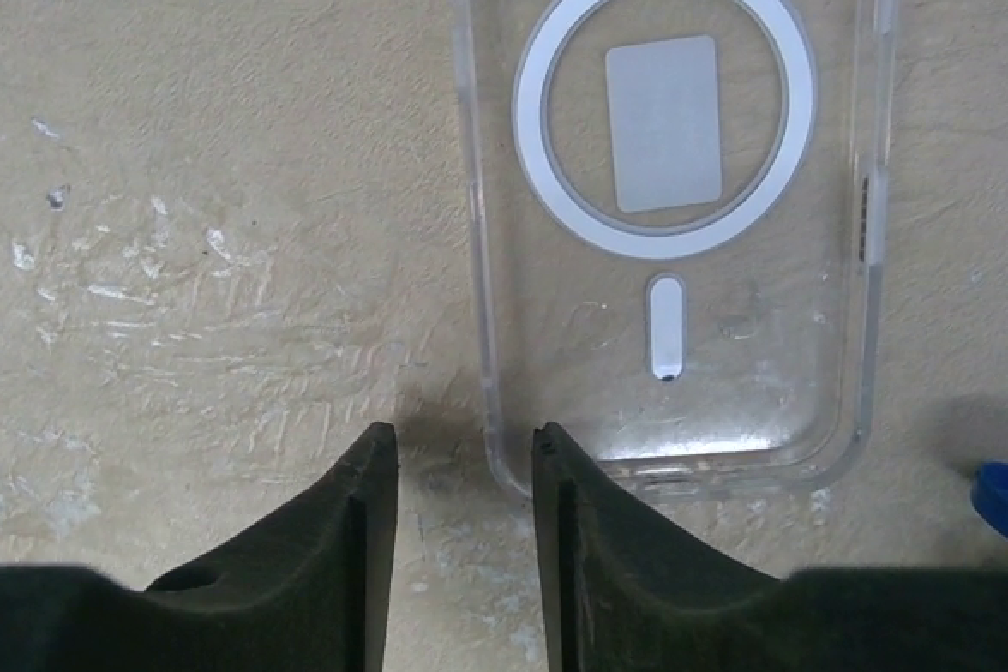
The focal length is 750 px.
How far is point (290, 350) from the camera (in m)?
0.152
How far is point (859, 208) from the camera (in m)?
0.144
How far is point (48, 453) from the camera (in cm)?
15.8
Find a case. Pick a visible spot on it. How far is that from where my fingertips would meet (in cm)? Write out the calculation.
Where the fingertips would meet: at (465, 438), depth ≈ 15.0 cm
Case: at (693, 357), depth ≈ 15.2 cm
Forward = object depth − fingertip depth = 15.2 − 15.0 = 0.2 cm
Right of the fingertips ≈ 4.7 cm
Down from the fingertips ≈ -1.6 cm
Straight-line distance = √(forward² + right² + down²) = √(0.2² + 4.7² + (-1.6)²) = 5.0 cm
